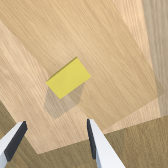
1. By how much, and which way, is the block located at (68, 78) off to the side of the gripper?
right by 0.8 centimeters
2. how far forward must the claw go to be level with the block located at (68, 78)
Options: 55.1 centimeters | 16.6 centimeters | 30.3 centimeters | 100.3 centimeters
16.6 centimeters
